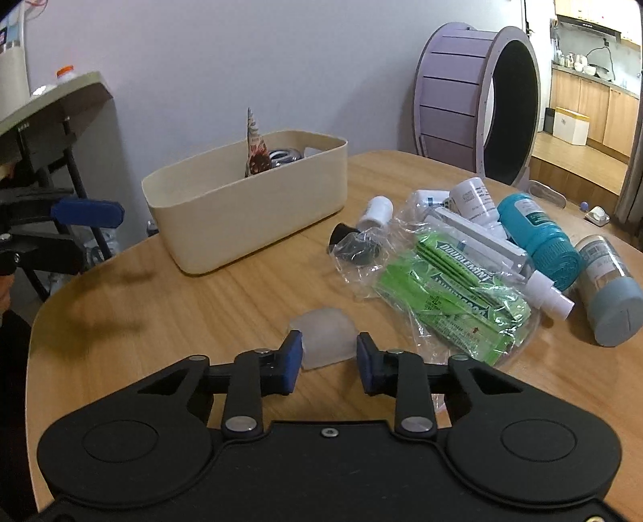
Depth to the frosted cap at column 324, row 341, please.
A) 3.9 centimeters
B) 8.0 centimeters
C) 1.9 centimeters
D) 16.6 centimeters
D) 16.6 centimeters
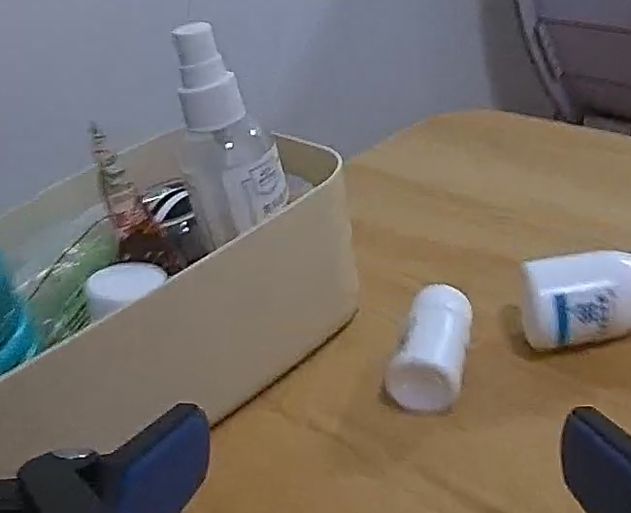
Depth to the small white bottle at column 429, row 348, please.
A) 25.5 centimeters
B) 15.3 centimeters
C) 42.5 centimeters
A) 25.5 centimeters
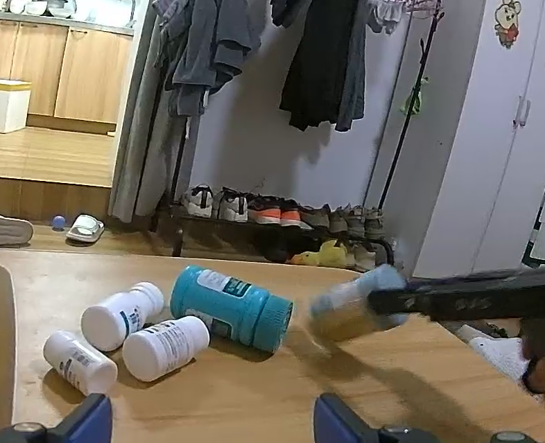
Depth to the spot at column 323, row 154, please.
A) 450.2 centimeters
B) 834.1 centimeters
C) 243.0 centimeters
C) 243.0 centimeters
